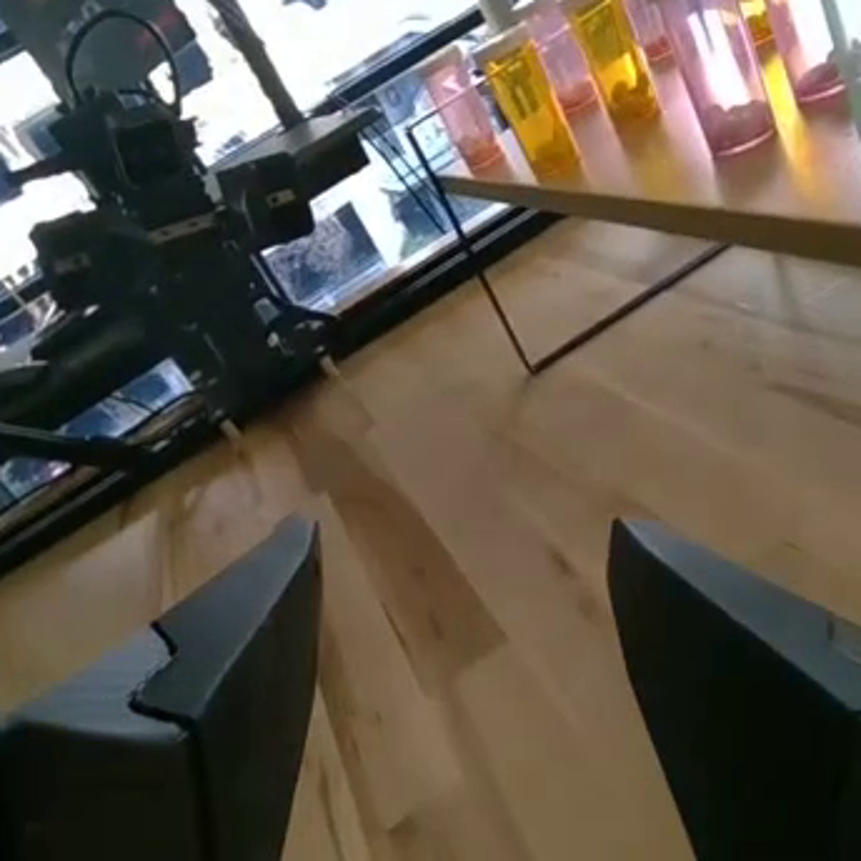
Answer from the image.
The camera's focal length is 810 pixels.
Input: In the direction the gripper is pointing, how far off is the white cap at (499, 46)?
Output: That'd be 27.5 cm.
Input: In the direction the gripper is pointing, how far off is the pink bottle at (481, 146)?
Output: That'd be 38.3 cm.
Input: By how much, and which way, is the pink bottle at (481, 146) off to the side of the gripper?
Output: It's 3.3 cm right.
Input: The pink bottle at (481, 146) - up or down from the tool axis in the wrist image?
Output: Move the hand up.
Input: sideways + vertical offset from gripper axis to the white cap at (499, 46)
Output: Move 3.0 cm right and 8.0 cm up.
